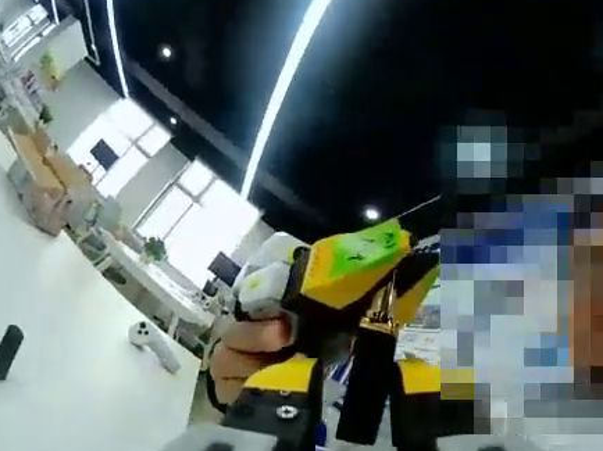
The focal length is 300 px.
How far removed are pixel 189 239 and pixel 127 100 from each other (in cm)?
322.6

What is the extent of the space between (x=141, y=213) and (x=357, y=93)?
156.28 inches

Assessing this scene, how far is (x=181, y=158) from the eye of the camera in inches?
197.15

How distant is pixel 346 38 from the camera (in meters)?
2.031

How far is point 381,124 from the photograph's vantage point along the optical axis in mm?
2581

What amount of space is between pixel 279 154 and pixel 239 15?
1906mm

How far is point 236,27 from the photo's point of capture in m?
2.494

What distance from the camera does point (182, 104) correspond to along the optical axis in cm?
417.0

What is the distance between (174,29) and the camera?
293.8cm

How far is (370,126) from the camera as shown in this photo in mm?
2690

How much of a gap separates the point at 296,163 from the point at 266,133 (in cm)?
78.3

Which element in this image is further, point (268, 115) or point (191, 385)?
point (268, 115)

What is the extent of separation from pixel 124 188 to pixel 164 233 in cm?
115.4

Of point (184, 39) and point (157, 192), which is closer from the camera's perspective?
point (184, 39)

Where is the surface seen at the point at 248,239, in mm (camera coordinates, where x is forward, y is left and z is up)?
(4977, 922, -238)

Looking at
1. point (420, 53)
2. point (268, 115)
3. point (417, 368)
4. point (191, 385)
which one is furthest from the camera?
point (268, 115)

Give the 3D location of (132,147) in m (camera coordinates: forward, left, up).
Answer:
(4.685, 3.214, 1.385)

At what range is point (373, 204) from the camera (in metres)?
3.602

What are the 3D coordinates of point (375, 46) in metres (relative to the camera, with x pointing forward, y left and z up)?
(1.968, -0.536, 1.434)

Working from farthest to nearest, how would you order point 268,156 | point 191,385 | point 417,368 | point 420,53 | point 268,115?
point 268,156, point 268,115, point 420,53, point 191,385, point 417,368

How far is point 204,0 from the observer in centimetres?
236.3

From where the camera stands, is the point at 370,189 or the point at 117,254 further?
the point at 370,189

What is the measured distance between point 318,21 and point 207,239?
12.711 feet
